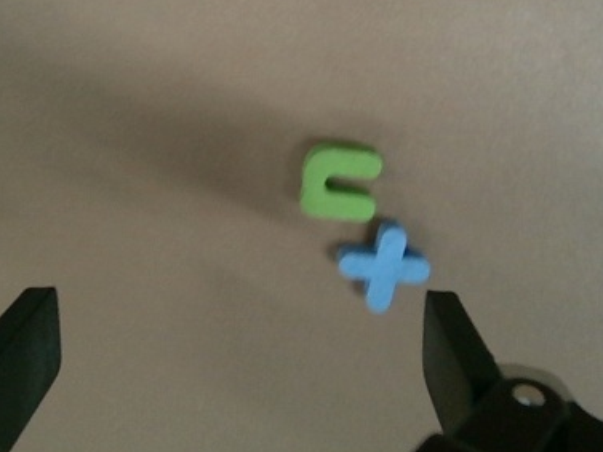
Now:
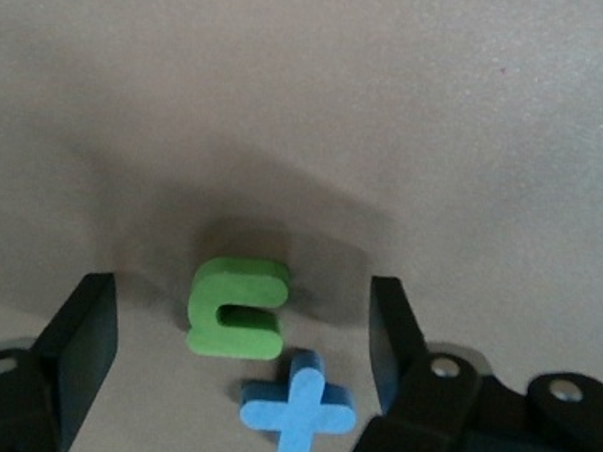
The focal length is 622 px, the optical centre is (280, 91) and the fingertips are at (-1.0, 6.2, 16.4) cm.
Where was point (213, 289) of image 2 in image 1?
[324, 163]
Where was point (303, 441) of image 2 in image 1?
[387, 288]
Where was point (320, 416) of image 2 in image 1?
[402, 268]
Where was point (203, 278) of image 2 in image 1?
[315, 155]
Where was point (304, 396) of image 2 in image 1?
[389, 252]
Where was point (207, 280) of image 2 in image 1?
[317, 157]
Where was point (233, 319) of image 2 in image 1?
[337, 187]
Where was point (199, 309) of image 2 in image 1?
[310, 180]
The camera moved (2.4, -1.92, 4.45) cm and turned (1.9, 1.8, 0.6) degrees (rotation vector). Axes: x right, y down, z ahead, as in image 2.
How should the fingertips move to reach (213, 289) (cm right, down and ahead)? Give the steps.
In image 1: (324, 163)
Lens distortion: small
Corrected for the turn = (324, 163) rotated by (-1.9, -1.8, -0.6) degrees = (305, 183)
Parallax in y = 183 − 289 = -106 px
Pixels from centre = 183 − 91 = 92 px
Depth = (focal length × move down − pixels from centre × move ahead) ÷ parallax = (622 × (-1.92) − 92 × 4.45) ÷ (-106) = (-1194.24 − 409.4) ÷ (-106) = -1603.64 ÷ (-106) = 15.1 cm
Right of the camera = (x − centre x) × depth ÷ focal length = (213 − 280) × 15.1 ÷ 622 = -1.6 cm
Down from the camera = (y − centre y) × depth ÷ focal length = (289 − 91) × 15.1 ÷ 622 = 4.8 cm
From the fingertips = (right, down, depth) − fingertips = (-1.6, 4.8, 15.1) − (-1.0, 6.2, 16.4) = (-0.6, -1.4, -1.3) cm
Would the fingertips close on that exact spot? maybe
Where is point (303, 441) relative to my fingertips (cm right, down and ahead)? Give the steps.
In image 1: (387, 288)
Lens distortion: small
Corrected for the turn = (387, 288) rotated by (-1.9, -1.8, -0.6) degrees = (370, 309)
Parallax in y = 309 − 441 = -132 px
Pixels from centre = 309 − 91 = 218 px
Depth = (focal length × move down − pixels from centre × move ahead) ÷ parallax = (622 × (-1.92) − 218 × 4.45) ÷ (-132) = (-1194.24 − 970.1) ÷ (-132) = -2164.34 ÷ (-132) = 16.4 cm
Right of the camera = (x − centre x) × depth ÷ focal length = (303 − 280) × 16.4 ÷ 622 = 0.6 cm
Down from the camera = (y − centre y) × depth ÷ focal length = (441 − 91) × 16.4 ÷ 622 = 9.2 cm
From the fingertips = (right, down, depth) − fingertips = (0.6, 9.2, 16.4) − (-1.0, 6.2, 16.4) = (1.6, 3.0, 0.0) cm
Would the fingertips close on that exact spot? no
